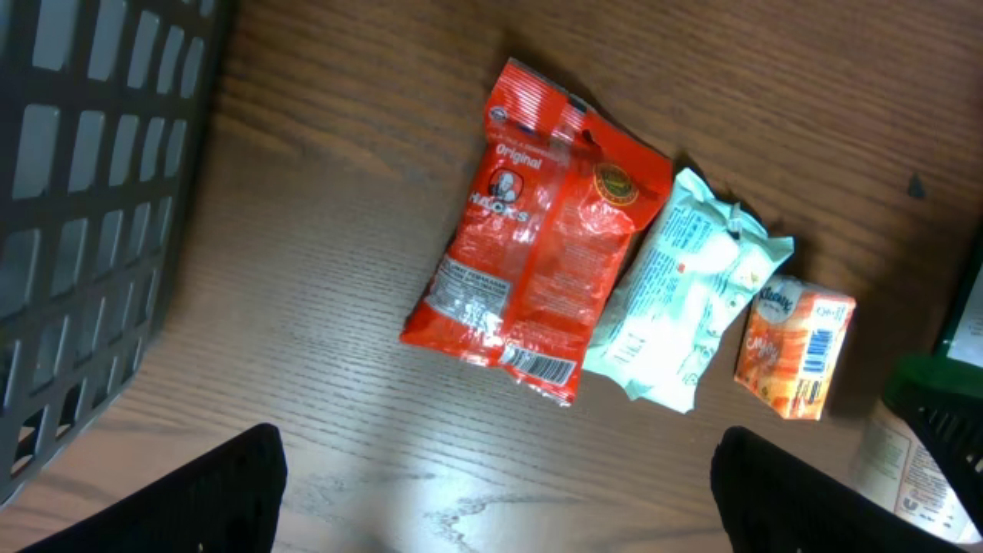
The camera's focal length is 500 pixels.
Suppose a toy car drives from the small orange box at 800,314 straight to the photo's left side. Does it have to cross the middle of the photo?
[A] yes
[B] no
A
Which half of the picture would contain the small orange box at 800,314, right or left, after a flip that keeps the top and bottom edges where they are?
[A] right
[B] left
B
